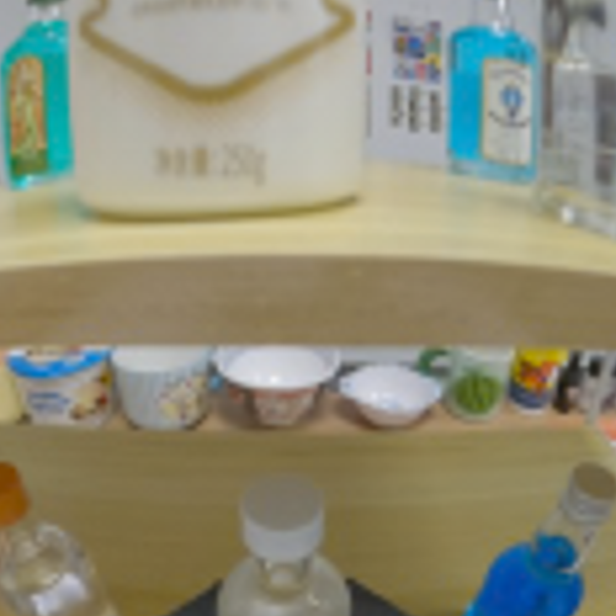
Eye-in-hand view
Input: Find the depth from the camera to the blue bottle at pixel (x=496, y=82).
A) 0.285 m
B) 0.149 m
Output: B) 0.149 m
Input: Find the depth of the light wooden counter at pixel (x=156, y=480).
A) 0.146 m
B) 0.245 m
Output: B) 0.245 m
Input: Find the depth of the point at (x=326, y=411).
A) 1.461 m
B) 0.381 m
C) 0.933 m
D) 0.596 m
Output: D) 0.596 m
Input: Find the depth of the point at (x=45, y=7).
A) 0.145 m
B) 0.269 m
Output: A) 0.145 m
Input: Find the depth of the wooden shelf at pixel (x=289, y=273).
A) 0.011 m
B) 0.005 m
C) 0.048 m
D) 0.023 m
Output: C) 0.048 m
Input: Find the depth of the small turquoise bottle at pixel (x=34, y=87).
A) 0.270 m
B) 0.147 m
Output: B) 0.147 m
